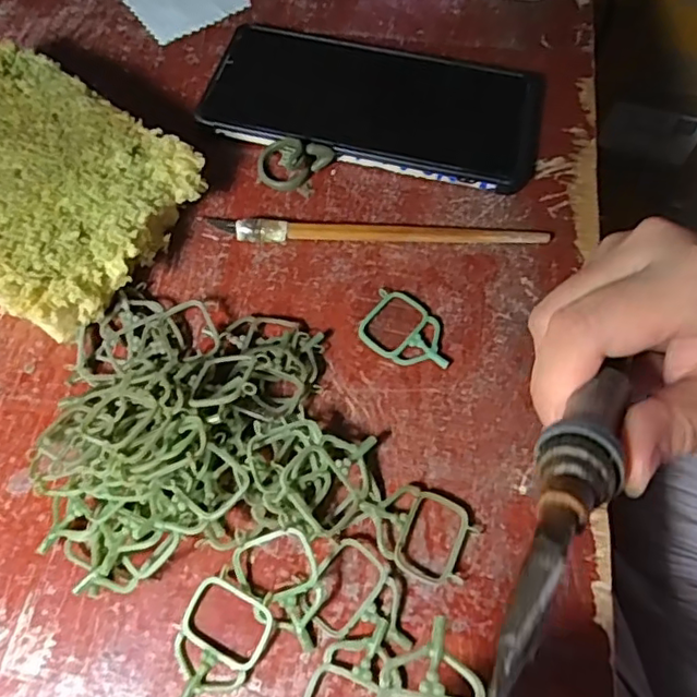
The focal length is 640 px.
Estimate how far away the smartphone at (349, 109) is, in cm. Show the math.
Opposite edges: (209, 81), (539, 140)
True span parallel to the image plane ≈ 17.5 cm
Span in the image = √((539 − 209)² + (140 − 81)²) = 335 px
Distance = focal length × true span / span in the image = 640 × 17.5 / 335 = 33.4 cm
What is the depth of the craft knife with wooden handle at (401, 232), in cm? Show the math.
Opposite edges: (219, 230), (550, 234)
True span parallel to the image plane ≈ 15.1 cm
Span in the image = √((550 − 219)² + (234 − 230)²) = 331 px
Distance = focal length × true span / span in the image = 640 × 15.1 / 331 = 29.2 cm
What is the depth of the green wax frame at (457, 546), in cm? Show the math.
Opposite edges: (429, 488), (429, 584)
True span parallel to the image plane ≈ 3.4 cm
Span in the image = 584 − 488 = 96 px
Distance = focal length × true span / span in the image = 640 × 3.4 / 96 = 22.7 cm
